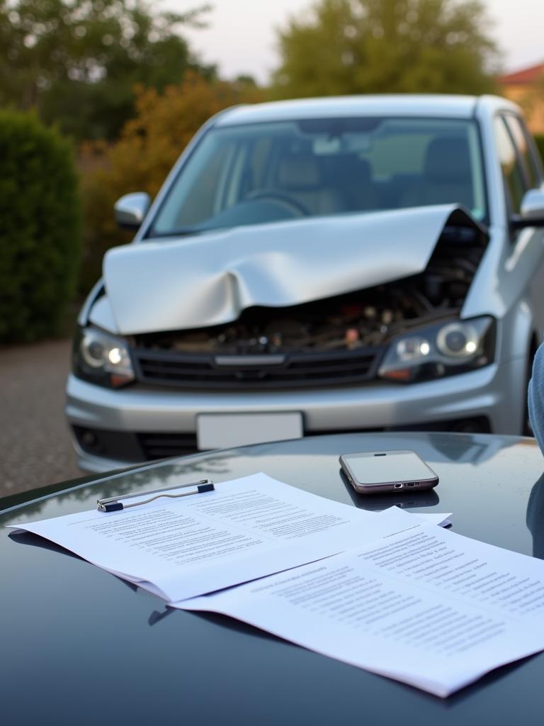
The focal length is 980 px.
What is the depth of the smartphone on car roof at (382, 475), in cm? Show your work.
Opposite edges: (344, 475), (432, 469)
Real size ≈ 14.1 cm
Size in pixels = √((432 − 344)² + (475 − 469)²) = 88 px
Distance = focal length × real size / size in pixels = 980 × 14.1 / 88 = 157.0 cm
